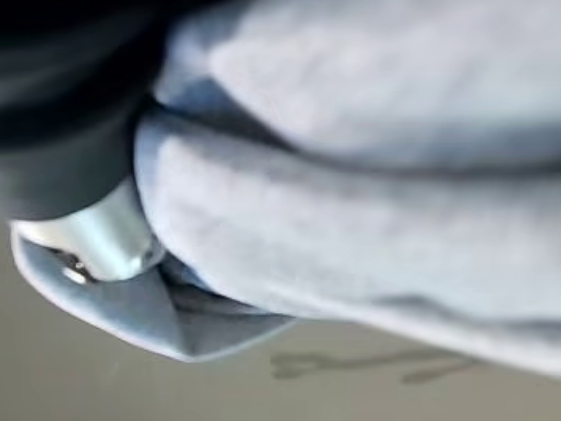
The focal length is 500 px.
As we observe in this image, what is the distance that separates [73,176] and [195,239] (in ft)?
0.08

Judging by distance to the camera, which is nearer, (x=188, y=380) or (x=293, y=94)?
(x=293, y=94)

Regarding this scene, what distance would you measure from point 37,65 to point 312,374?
519 mm

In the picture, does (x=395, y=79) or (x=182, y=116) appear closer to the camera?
(x=395, y=79)

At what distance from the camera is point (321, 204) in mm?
67

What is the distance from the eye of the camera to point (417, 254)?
0.204ft

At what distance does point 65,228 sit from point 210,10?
0.169ft

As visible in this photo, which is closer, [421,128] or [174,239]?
[421,128]

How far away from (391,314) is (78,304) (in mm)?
70

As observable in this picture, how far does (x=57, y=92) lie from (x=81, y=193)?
0.02 metres

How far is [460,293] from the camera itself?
0.209 ft

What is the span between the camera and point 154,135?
8.2cm

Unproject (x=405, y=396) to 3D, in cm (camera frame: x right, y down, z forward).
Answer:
(12.3, 18.4, 52.6)

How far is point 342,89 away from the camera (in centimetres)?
6.1

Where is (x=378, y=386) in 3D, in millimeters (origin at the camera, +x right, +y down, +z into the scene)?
(97, 176, 528)

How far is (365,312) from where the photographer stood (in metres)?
0.07

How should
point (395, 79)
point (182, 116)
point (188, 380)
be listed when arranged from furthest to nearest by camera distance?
point (188, 380) → point (182, 116) → point (395, 79)

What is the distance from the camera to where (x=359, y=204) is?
0.06m

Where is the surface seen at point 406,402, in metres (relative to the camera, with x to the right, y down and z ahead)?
(0.126, 0.192, 0.532)

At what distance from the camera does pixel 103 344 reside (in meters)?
0.61

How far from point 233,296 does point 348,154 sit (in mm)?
41

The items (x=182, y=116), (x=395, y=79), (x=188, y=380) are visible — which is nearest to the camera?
(x=395, y=79)

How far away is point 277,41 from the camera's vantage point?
6.2cm
